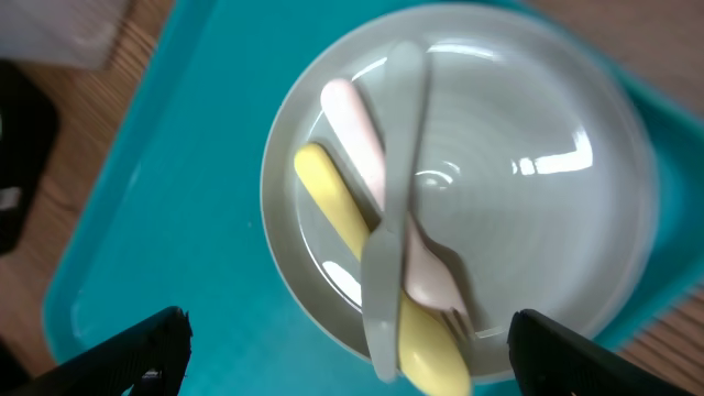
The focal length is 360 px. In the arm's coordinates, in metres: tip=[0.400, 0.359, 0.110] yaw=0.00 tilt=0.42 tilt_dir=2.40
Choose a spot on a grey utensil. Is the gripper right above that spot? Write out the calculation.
Grey utensil: pixel (402, 131)
Where the gripper would land: (408, 236)
Error right in the picture: about -0.006 m
Error up in the picture: about 0.054 m
Picture right, in the arm's axes = (cos(yaw), sin(yaw)) = (cos(0.00), sin(0.00)) = (1.000, 0.000)
Picture up, in the arm's axes = (-sin(yaw), cos(yaw)) = (0.000, 1.000)
Move = error right * picture right + error up * picture up = -0.006 * (1.000, 0.000) + 0.054 * (0.000, 1.000) = (-0.006, 0.054) m
Target = tip + move = (0.400, 0.359) + (-0.006, 0.054) = (0.394, 0.413) m
Length of the move = sqrt((-0.006)^2 + 0.054^2) = 0.054 m
Lined up (within 0.02 m)? 0.054 >= 0.02, so no
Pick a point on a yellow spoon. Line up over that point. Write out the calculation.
Yellow spoon: pixel (331, 209)
Where the gripper would land: (408, 236)
Error right in the picture: about -0.043 m
Error up in the picture: about 0.011 m
Picture right, in the arm's axes = (cos(yaw), sin(yaw)) = (cos(0.00), sin(0.00)) = (1.000, 0.000)
Picture up, in the arm's axes = (-sin(yaw), cos(yaw)) = (0.000, 1.000)
Move = error right * picture right + error up * picture up = -0.043 * (1.000, 0.000) + 0.011 * (0.000, 1.000) = (-0.043, 0.011) m
Target = tip + move = (0.400, 0.359) + (-0.043, 0.011) = (0.357, 0.370) m
Length of the move = sqrt((-0.043)^2 + 0.011^2) = 0.044 m
Already lined up (within 0.02 m)? 0.044 >= 0.02, so no
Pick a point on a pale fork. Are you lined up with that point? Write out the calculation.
Pale fork: pixel (358, 131)
Where the gripper would land: (408, 236)
Error right in the picture: about -0.030 m
Error up in the picture: about 0.054 m
Picture right, in the arm's axes = (cos(yaw), sin(yaw)) = (cos(0.00), sin(0.00)) = (1.000, 0.000)
Picture up, in the arm's axes = (-sin(yaw), cos(yaw)) = (0.000, 1.000)
Move = error right * picture right + error up * picture up = -0.030 * (1.000, 0.000) + 0.054 * (0.000, 1.000) = (-0.030, 0.054) m
Target = tip + move = (0.400, 0.359) + (-0.030, 0.054) = (0.370, 0.413) m
Length of the move = sqrt((-0.030)^2 + 0.054^2) = 0.062 m
Lined up (within 0.02 m)? 0.062 >= 0.02, so no
